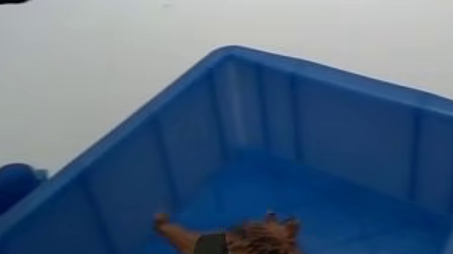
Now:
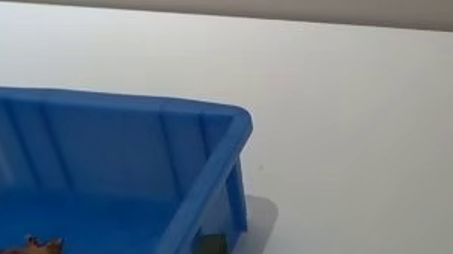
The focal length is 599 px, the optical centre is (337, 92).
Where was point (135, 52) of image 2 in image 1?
[359, 20]
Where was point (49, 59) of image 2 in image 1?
[274, 15]
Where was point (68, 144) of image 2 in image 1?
[310, 119]
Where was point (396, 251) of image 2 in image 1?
out of view
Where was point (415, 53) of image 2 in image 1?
out of view
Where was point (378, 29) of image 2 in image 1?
out of view
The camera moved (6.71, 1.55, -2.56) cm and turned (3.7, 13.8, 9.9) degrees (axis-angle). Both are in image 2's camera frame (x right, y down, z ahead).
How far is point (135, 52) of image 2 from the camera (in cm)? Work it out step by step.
In image 1: (359, 20)
Lens distortion: small
With the camera's turn undone = (359, 20) rotated by (-3.7, -13.8, -9.9) degrees = (204, 68)
Shift in x = 204 − 135 = 69 px
Pixels from centre = 204 − 337 = -133 px
Depth = (focal length × move right − pixels from centre × move ahead) / shift = (599 × 6.71 − (-133) × (-2.56)) / 69 = (4019.29 − 340.48) / 69 = 3678.81 / 69 = 53.3 cm
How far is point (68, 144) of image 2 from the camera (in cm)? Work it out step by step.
In image 1: (310, 119)
Lens distortion: small
With the camera's turn undone = (310, 119) rotated by (-3.7, -13.8, -9.9) degrees = (170, 177)
Shift in x = 170 − 68 = 102 px
Pixels from centre = 170 − 337 = -167 px
Depth = (focal length × move right − pixels from centre × move ahead) / shift = (599 × 6.71 − (-167) × (-2.56)) / 102 = (4019.29 − 427.52) / 102 = 3591.77 / 102 = 35.2 cm
